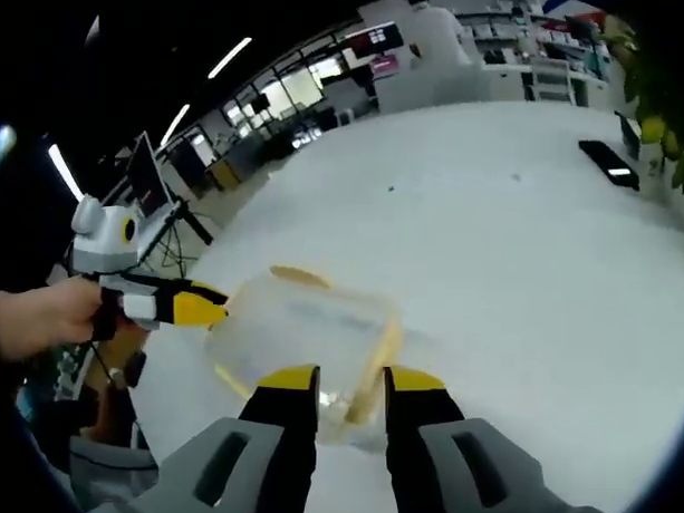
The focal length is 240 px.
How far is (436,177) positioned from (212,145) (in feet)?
19.093

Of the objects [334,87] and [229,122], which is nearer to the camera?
[334,87]

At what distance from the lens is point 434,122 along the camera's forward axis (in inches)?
22.22

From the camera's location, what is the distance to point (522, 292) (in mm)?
172

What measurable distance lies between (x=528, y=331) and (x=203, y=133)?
613.6 cm

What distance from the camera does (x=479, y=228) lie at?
24.7cm

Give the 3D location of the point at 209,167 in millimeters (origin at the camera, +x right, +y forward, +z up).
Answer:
(-2861, 4271, 1926)

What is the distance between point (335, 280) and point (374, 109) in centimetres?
251.0

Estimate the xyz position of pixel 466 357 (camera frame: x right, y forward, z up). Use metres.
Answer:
(0.102, 0.162, -0.082)

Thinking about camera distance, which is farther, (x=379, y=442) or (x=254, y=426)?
(x=379, y=442)

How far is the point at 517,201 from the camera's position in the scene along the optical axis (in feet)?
0.808

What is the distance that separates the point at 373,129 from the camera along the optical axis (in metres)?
0.713

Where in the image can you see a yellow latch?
(379, 354)

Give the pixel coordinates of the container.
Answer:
[300,328]

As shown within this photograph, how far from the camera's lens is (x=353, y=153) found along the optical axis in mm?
598

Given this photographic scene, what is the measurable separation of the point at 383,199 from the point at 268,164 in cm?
481.2

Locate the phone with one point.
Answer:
(613,161)

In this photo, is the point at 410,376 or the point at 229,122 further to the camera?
the point at 229,122

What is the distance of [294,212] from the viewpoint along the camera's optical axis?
0.480 metres

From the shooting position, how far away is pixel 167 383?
0.933ft
